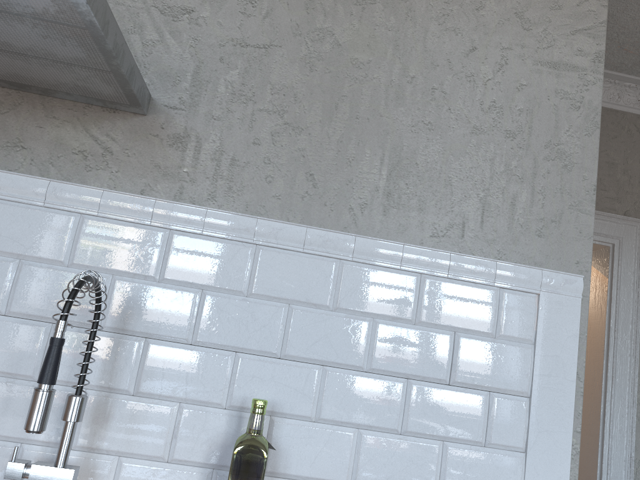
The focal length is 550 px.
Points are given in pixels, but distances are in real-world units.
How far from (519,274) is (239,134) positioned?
74 cm

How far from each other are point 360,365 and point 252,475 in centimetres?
32

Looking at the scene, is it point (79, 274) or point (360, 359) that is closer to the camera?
point (79, 274)

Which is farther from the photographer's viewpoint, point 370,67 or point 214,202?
point 370,67

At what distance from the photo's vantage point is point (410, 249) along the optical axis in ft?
4.19

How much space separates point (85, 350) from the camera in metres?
1.06

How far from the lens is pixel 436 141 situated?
4.53 feet

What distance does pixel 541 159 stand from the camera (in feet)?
4.63

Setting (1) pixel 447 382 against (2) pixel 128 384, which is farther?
(1) pixel 447 382

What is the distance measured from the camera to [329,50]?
4.56ft

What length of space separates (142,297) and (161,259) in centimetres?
9

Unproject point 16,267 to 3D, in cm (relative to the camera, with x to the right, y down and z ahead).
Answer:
(-69, 6, 116)

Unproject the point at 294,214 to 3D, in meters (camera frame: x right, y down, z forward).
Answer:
(-0.12, -0.06, 1.30)

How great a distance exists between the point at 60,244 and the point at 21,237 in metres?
0.08

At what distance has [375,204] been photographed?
1330 millimetres

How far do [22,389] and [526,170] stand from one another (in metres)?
1.24

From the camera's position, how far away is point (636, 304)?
11.4 feet

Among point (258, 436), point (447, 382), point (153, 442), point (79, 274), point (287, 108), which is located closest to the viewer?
point (79, 274)

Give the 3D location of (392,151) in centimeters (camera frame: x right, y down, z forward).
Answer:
(12, -22, 136)

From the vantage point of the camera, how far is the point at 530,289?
4.27 ft

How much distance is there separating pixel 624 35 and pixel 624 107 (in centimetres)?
66

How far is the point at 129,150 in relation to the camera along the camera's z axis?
1.28m

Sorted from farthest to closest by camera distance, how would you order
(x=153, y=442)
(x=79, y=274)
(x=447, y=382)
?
(x=447, y=382) > (x=153, y=442) > (x=79, y=274)
